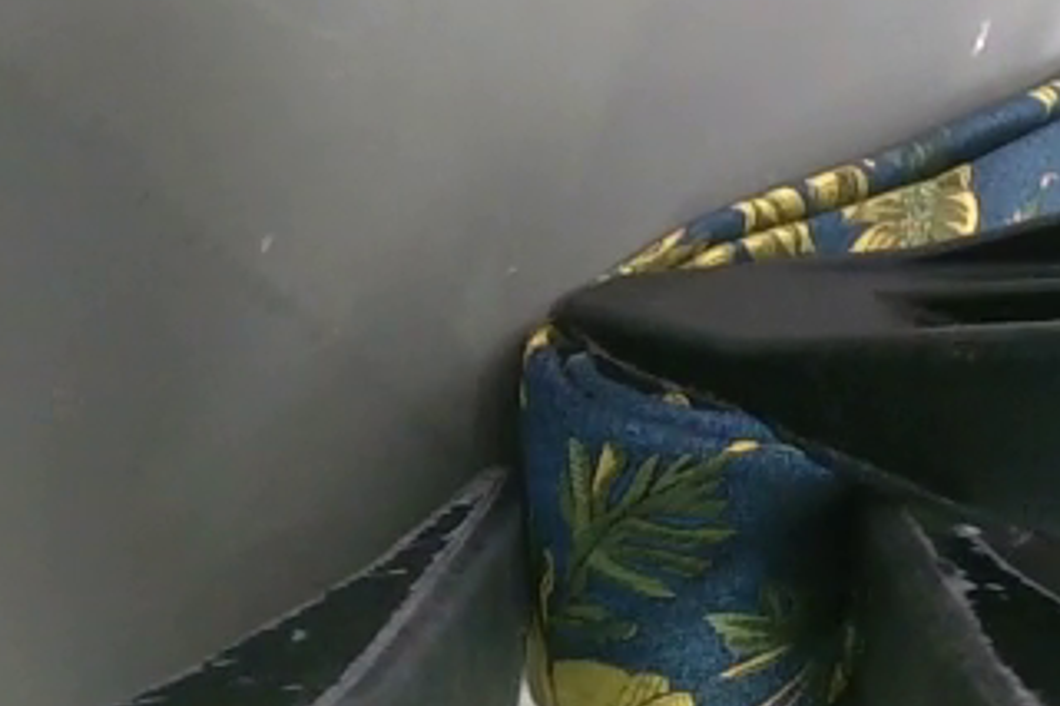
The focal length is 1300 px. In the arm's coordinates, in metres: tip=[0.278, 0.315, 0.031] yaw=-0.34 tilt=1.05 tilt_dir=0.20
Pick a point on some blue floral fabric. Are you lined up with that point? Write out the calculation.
Blue floral fabric: pixel (690, 575)
Where the gripper would land, going straight down: (563, 435)
Gap right in the picture ≈ -0.017 m (measured in the arm's xy plane; from this camera angle, the point appears right of the landing spot)
Gap up in the picture ≈ 0.001 m
Picture right, in the arm's axes = (cos(yaw), sin(yaw)) = (cos(-0.34), sin(-0.34)) = (0.943, -0.333)
Picture up, in the arm's axes = (-sin(yaw), cos(yaw)) = (0.333, 0.943)
Move = gap right × picture right + gap up × picture up = -0.017 × (0.943, -0.333) + 0.001 × (0.333, 0.943) = (-0.016, 0.007) m
New position = tip + move = (0.278, 0.315) + (-0.016, 0.007) = (0.262, 0.322) m
Length of the move = √((-0.016)² + 0.007²) = 0.017 m
Lined up (within 0.02 m)? 0.017 < 0.02, so yes
